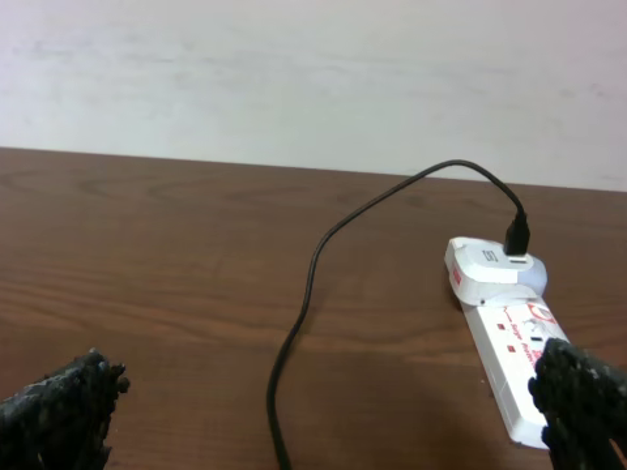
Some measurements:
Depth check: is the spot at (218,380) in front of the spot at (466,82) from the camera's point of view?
Yes
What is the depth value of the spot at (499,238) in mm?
471 millimeters
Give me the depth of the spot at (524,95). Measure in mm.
545 millimeters
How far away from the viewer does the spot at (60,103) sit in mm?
588 millimeters
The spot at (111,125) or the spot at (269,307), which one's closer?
The spot at (269,307)
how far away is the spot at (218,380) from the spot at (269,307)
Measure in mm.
83 millimeters
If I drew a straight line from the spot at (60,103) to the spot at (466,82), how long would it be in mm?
554 millimeters
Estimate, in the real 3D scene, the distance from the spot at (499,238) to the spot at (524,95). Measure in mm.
209 millimeters
